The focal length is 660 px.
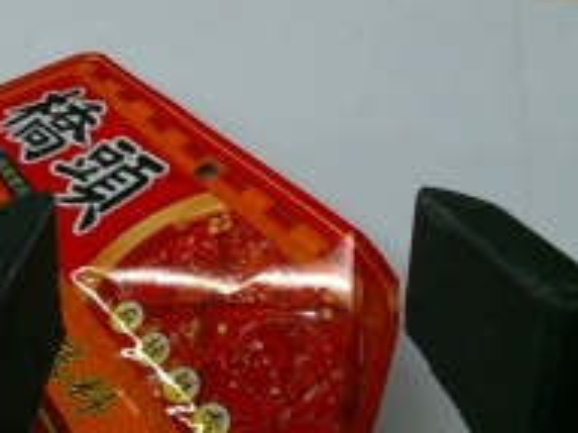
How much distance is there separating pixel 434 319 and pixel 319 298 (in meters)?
0.059

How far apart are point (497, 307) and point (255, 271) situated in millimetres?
86

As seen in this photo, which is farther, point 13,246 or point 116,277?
point 116,277

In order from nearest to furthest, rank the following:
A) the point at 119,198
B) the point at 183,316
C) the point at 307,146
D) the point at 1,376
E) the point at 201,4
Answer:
1. the point at 1,376
2. the point at 183,316
3. the point at 119,198
4. the point at 307,146
5. the point at 201,4

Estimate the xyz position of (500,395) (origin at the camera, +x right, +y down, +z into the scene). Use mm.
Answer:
(24, 21, 82)

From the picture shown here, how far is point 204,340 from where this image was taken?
153 millimetres

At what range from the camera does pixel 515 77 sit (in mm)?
220

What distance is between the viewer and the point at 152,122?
20.6 centimetres

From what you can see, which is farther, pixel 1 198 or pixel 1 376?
pixel 1 198

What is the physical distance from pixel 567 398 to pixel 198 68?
18.5 cm

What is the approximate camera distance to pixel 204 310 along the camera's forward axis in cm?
15.8

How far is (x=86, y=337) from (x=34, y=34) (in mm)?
152

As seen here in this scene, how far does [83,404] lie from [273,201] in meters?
0.069

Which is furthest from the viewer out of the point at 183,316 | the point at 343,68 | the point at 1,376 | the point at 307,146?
the point at 343,68

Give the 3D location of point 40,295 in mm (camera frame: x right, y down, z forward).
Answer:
(-34, 11, 85)

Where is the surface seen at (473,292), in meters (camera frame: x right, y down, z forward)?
(0.022, 0.009, 0.087)

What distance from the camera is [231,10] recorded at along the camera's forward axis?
254 millimetres

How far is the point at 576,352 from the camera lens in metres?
0.074

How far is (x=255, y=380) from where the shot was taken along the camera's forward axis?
147 millimetres

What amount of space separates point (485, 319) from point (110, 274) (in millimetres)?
109

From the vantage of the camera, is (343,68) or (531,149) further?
(343,68)

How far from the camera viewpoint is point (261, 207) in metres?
0.173

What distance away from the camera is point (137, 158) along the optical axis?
0.640ft
